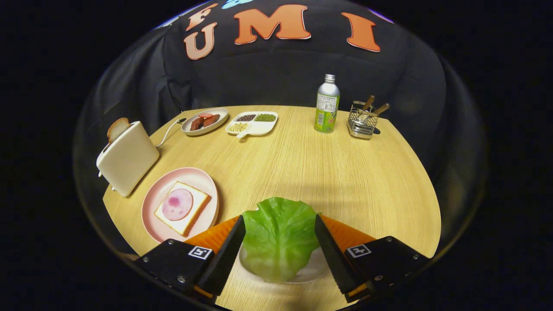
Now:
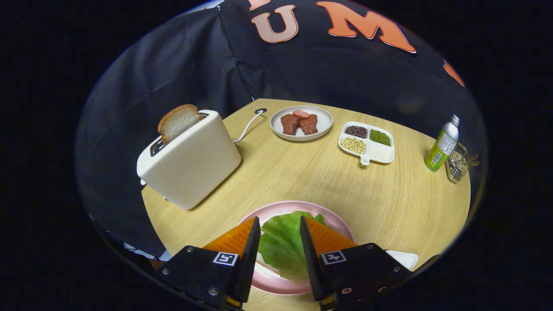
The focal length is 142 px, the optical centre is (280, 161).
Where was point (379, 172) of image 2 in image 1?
[257, 142]
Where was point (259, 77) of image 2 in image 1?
[187, 93]
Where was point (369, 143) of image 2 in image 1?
[252, 123]
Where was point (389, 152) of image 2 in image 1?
[268, 126]
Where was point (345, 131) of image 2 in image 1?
[236, 120]
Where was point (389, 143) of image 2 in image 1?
[272, 120]
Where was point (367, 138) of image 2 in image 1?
[252, 120]
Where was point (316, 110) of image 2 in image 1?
[220, 110]
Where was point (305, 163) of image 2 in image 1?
[199, 147]
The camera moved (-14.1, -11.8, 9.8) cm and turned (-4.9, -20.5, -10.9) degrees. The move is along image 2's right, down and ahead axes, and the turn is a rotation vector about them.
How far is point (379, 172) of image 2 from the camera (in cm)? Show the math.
Match in image 1: (257, 142)
Lens distortion: too large to triangulate
Depth by eye ≈ 26.9 cm
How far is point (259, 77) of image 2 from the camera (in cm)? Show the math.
Match in image 1: (187, 93)
Lens distortion: too large to triangulate
Depth by eye ≈ 80.1 cm
